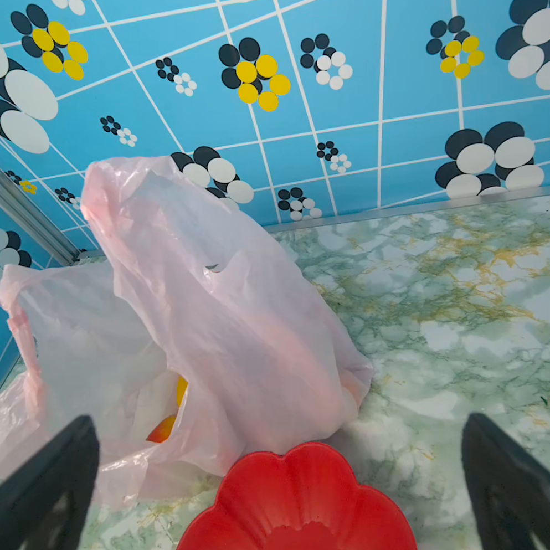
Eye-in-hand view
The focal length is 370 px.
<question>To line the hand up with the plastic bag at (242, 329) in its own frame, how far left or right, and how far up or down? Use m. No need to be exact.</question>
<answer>The in-plane displacement from the gripper axis to the plastic bag at (242, 329) amounts to 0.02 m to the left and 0.12 m down.</answer>
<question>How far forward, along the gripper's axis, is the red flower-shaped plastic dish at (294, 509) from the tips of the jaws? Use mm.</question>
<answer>Looks like 176 mm.</answer>
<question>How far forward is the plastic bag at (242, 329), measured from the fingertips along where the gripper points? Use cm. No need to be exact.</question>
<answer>It's 18 cm.</answer>
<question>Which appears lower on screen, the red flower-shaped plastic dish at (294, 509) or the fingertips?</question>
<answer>In the photo, the red flower-shaped plastic dish at (294, 509) appears lower than the fingertips.</answer>
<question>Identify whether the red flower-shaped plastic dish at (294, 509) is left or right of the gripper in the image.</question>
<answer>right</answer>
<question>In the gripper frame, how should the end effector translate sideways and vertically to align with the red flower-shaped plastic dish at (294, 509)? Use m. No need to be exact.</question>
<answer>It's 0.03 m to the right and 0.36 m down in the gripper's frame.</answer>
